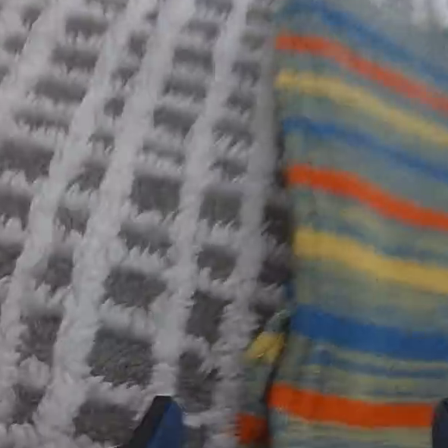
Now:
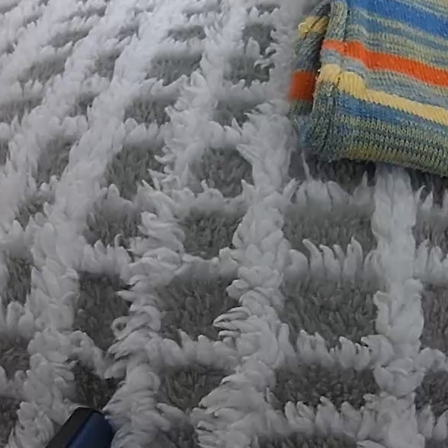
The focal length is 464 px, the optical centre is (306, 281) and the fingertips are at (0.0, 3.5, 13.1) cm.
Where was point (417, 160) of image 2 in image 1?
out of view
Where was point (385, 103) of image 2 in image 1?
out of view
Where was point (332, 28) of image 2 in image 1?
[286, 365]
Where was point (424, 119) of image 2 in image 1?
out of view
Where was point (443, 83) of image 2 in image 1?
[376, 424]
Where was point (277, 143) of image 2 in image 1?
out of view
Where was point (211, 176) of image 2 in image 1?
out of view
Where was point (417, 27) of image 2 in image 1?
[367, 350]
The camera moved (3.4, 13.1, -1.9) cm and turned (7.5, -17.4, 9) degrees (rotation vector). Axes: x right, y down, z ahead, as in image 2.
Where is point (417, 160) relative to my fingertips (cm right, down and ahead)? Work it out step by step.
Match in image 1: out of view, so can't triangulate
Estimated depth ≈ 14.2 cm
Right of the camera ≈ 3.5 cm
Down from the camera ≈ -3.9 cm
Offset = (right, down, depth) - fingertips = (3.5, -3.9, 14.2) - (0.0, 3.5, 13.1) = (3.5, -7.4, 1.1) cm
Would closing now pinch that exact spot? no
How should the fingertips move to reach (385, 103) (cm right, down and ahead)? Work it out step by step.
Match in image 1: out of view, so can't triangulate
Estimated depth ≈ 14.0 cm
Right of the camera ≈ 2.5 cm
Down from the camera ≈ -5.7 cm
Offset = (right, down, depth) - fingertips = (2.5, -5.7, 14.0) - (0.0, 3.5, 13.1) = (2.5, -9.2, 0.9) cm
Would closing now pinch that exact spot? no
